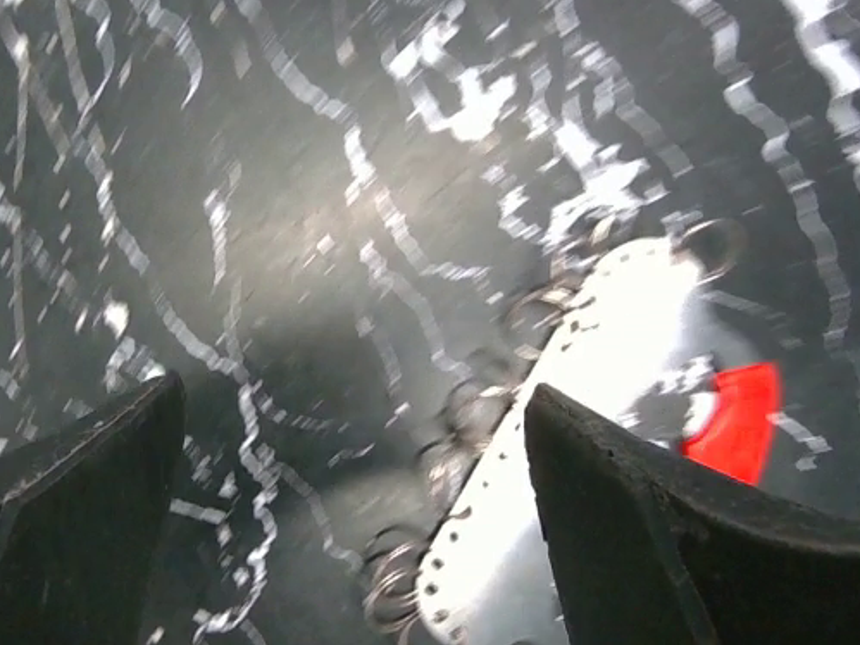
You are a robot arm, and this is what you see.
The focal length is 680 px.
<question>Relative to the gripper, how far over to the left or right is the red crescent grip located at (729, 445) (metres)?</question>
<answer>0.129 right</answer>
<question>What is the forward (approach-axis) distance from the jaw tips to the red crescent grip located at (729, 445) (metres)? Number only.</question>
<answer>0.032</answer>
